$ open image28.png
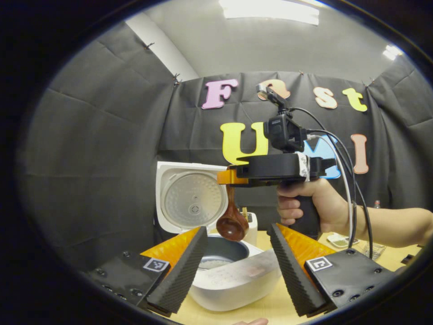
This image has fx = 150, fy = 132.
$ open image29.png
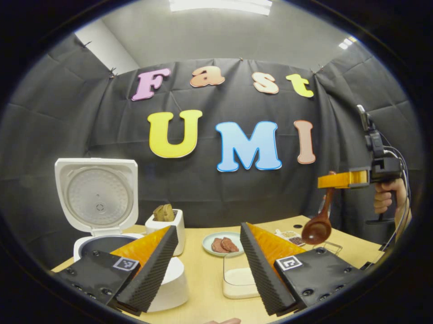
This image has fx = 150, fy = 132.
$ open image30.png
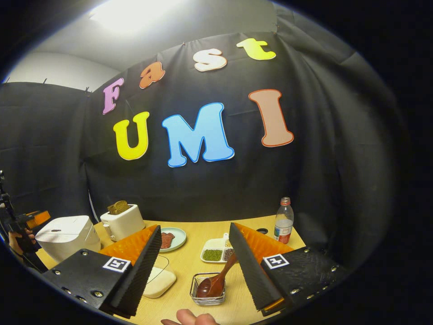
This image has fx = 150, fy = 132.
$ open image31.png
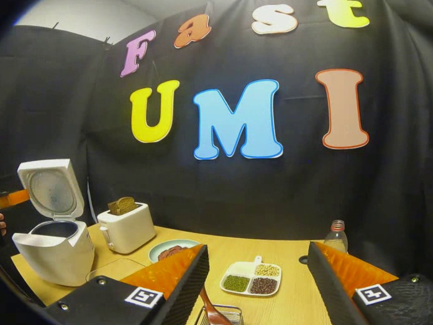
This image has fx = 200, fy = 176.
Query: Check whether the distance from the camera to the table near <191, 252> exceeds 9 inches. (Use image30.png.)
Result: Yes.
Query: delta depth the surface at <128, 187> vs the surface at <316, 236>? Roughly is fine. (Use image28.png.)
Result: It's 26 inches deeper.
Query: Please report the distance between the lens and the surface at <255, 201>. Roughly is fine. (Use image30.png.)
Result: Roughly 25 inches.
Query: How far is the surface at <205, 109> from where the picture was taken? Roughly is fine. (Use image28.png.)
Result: Close to 43 inches.
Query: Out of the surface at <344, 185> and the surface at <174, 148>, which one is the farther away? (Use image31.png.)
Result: The surface at <174, 148>.
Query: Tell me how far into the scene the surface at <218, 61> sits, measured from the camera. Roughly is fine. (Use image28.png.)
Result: That's 80 inches.
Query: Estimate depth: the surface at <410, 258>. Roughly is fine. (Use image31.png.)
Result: That's 15 inches.
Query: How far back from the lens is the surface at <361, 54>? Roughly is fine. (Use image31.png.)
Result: Roughly 18 inches from the viewpoint.
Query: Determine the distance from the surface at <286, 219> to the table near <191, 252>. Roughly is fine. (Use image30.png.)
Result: ~14 inches
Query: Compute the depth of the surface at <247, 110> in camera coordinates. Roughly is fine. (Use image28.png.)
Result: Estimated at 39 inches.
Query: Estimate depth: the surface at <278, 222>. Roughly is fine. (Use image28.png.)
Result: 32 inches or so.
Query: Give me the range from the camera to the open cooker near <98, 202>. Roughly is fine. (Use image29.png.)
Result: 12 inches from the camera.
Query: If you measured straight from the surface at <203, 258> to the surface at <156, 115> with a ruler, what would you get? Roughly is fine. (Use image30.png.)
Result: Around 32 inches.
